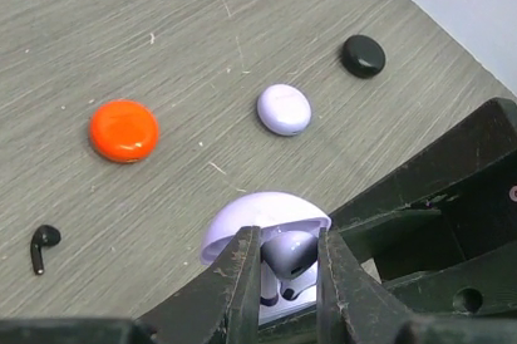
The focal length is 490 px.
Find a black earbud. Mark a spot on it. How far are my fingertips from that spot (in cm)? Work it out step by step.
Where the fingertips would meet: at (284, 240), depth ~ 14.9 cm
Black earbud: at (47, 235), depth ~ 31.7 cm
Ahead = object depth - fingertip depth = 31.7 - 14.9 = 16.8 cm
Right of the fingertips ~ -15.6 cm
Down from the fingertips ~ 1.6 cm
Distance = sqrt(ahead**2 + right**2 + down**2) = sqrt(16.8**2 + (-15.6)**2 + 1.6**2) = 23.0 cm
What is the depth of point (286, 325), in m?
0.171
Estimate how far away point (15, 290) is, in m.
0.304
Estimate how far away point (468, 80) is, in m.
0.590
